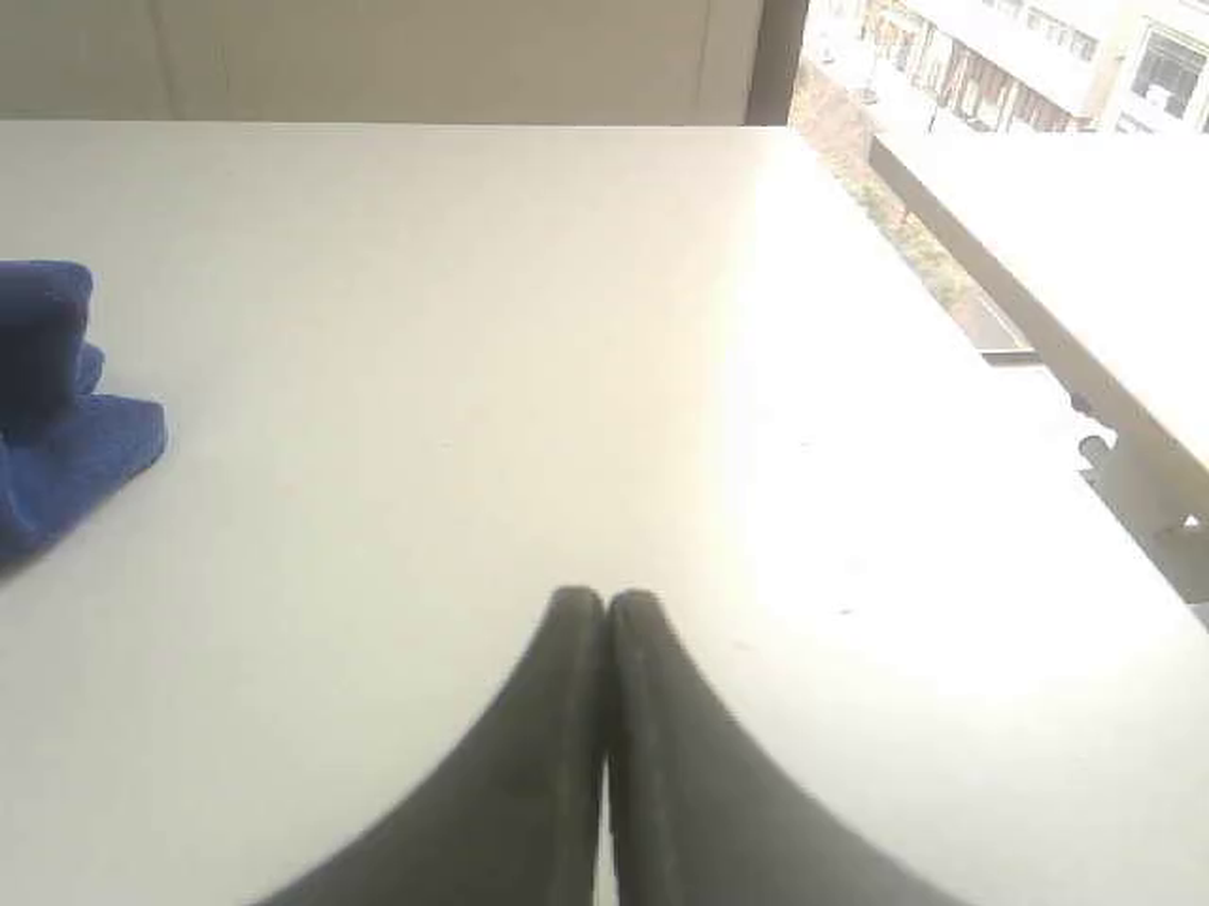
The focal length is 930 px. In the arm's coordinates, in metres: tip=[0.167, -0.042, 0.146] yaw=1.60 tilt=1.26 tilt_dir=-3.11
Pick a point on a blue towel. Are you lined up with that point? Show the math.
Blue towel: at (57, 404)
Where the gripper would land, going straight down: below the image
Gap right in the image ~ -0.194 m
Gap up in the image ~ 0.199 m
Image right, in the arm's axes = (cos(yaw), sin(yaw)) = (cos(1.60), sin(1.60)) = (-0.029, 1.000)
Image up, in the arm's axes = (-sin(yaw), cos(yaw)) = (-1.000, -0.029)
Move = gap right * image right + gap up * image up = -0.194 * (-0.029, 1.000) + 0.199 * (-1.000, -0.029) = (-0.193, -0.200) m
Goal = tip + move = (0.167, -0.042) + (-0.193, -0.200) = (-0.026, -0.242) m
Distance to move = sqrt((-0.193)**2 + (-0.200)**2) = 0.278 m
Lined up (within 0.02 m)? 0.278 >= 0.02, so no
